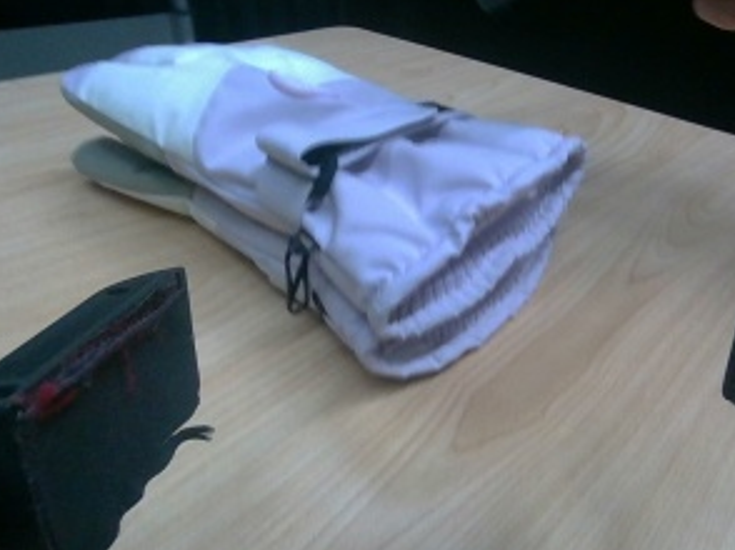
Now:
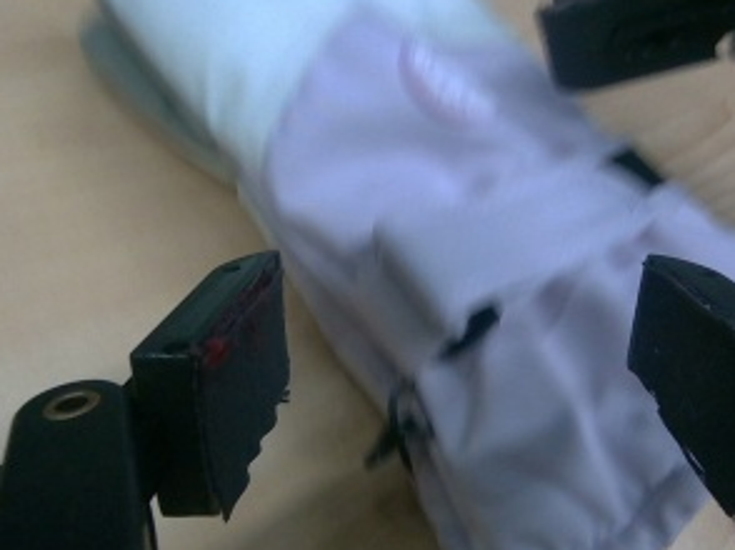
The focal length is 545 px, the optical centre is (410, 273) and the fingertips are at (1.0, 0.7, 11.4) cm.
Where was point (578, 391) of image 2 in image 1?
[406, 204]
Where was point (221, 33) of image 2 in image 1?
[159, 96]
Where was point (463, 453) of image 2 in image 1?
[332, 242]
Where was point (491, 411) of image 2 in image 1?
[344, 208]
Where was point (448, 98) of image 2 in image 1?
[302, 85]
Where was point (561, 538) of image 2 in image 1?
[398, 259]
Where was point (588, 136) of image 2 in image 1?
[404, 99]
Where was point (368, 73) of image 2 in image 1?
[252, 89]
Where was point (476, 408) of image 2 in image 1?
[336, 216]
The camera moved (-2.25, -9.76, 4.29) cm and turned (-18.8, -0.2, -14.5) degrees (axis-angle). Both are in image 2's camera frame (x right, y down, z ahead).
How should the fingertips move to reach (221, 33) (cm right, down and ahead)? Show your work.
In image 1: (159, 96)
Lens distortion: small
Corrected for the turn = (159, 96) rotated by (18.8, 0.2, 14.5) degrees = (198, -208)
Parallax in y = -208 - 33 = -241 px
Pixels from centre = -208 - 273 = -481 px
Depth = (focal length * move down - pixels from centre * move ahead) / parallax = (545 * (-9.76) - (-481) * 4.29) / (-241) = (-5319.2 - (-2063.49)) / (-241) = -3255.71 / (-241) = 13.5 cm
Right of the camera = (x - centre x) * depth / focal length = (221 - 410) * 13.5 / 545 = -4.7 cm
Down from the camera = (y - centre y) * depth / focal length = (33 - 273) * 13.5 / 545 = -5.9 cm
Offset = (right, down, depth) - fingertips = (-4.7, -5.9, 13.5) - (1.0, 0.7, 11.4) = (-5.7, -6.6, 2.1) cm
Would the fingertips close on that exact spot? no
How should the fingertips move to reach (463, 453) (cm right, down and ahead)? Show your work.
In image 1: (332, 242)
Lens distortion: small
Corrected for the turn = (332, 242) rotated by (18.8, 0.2, 14.5) degrees = (363, 34)
Parallax in y = 34 - 453 = -419 px
Pixels from centre = 34 - 273 = -239 px
Depth = (focal length * move down - pixels from centre * move ahead) / parallax = (545 * (-9.76) - (-239) * 4.29) / (-419) = (-5319.2 - (-1025.31)) / (-419) = -4293.89 / (-419) = 10.2 cm
Right of the camera = (x - centre x) * depth / focal length = (463 - 410) * 10.2 / 545 = 1.0 cm
Down from the camera = (y - centre y) * depth / focal length = (453 - 273) * 10.2 / 545 = 3.4 cm
Offset = (right, down, depth) - fingertips = (1.0, 3.4, 10.2) - (1.0, 0.7, 11.4) = (0.0, 2.7, -1.2) cm
Would the fingertips close on that exact spot? no
